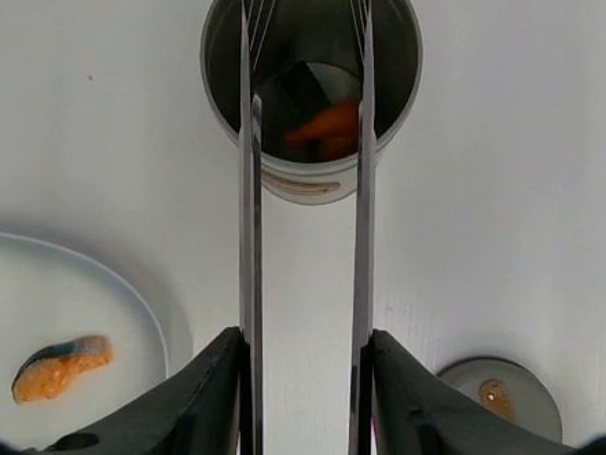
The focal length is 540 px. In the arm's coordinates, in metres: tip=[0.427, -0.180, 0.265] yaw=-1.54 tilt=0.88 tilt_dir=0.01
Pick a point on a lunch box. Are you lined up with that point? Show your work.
Lunch box: pixel (410, 55)
Where the gripper would land if it went straight down: (304, 303)
Gap right in the picture ≈ 0.047 m
Gap up in the picture ≈ 0.123 m
Picture right, in the arm's axes = (cos(yaw), sin(yaw)) = (cos(-1.54), sin(-1.54)) = (0.031, -1.000)
Picture up, in the arm's axes = (-sin(yaw), cos(yaw)) = (1.000, 0.031)
Move = gap right × picture right + gap up × picture up = 0.047 × (0.031, -1.000) + 0.123 × (1.000, 0.031) = (0.124, -0.043) m
New position = tip + move = (0.427, -0.180) + (0.124, -0.043) = (0.551, -0.223) m
Distance to move = √(0.124² + (-0.043)²) = 0.131 m
Lined up (within 0.02 m)? 0.131 ≥ 0.02, so no
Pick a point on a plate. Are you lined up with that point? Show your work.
Plate: pixel (138, 318)
Where the gripper would land if it went straight down: (304, 303)
Gap right in the picture ≈ -0.119 m
Gap up in the picture ≈ -0.011 m
Picture right, in the arm's axes = (cos(yaw), sin(yaw)) = (cos(-1.54), sin(-1.54)) = (0.031, -1.000)
Picture up, in the arm's axes = (-sin(yaw), cos(yaw)) = (1.000, 0.031)
Move = gap right × picture right + gap up × picture up = -0.119 × (0.031, -1.000) + (-0.011) × (1.000, 0.031) = (-0.015, 0.119) m
New position = tip + move = (0.427, -0.180) + (-0.015, 0.119) = (0.412, -0.061) m
Distance to move = √((-0.015)² + 0.119²) = 0.120 m
Lined up (within 0.02 m)? 0.120 ≥ 0.02, so no
